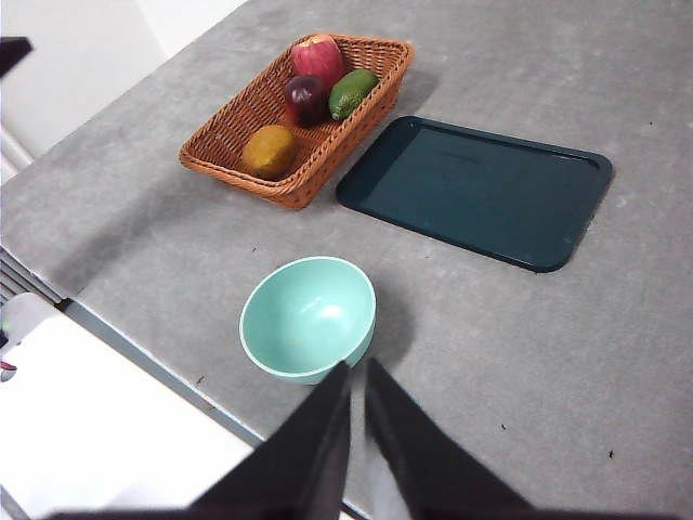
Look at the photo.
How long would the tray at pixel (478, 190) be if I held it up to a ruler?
0.270 m.
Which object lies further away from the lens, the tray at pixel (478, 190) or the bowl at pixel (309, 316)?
The tray.
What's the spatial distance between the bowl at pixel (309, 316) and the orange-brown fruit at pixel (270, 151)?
0.219 m.
